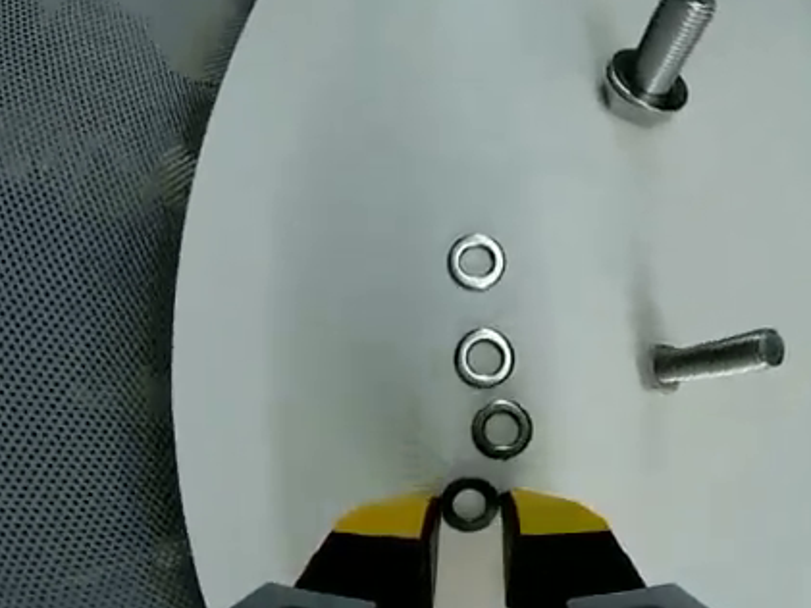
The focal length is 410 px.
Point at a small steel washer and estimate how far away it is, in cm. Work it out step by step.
Pixel: (476, 241)
Edges: (476, 233), (476, 289)
Apparent size = 289 − 233 = 56 px
Real size ≈ 2.0 cm
Depth = focal length × real size / apparent size = 410 × 2.0 / 56 = 14.6 cm
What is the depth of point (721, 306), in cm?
13.3
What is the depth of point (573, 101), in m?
0.151
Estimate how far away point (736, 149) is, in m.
0.146
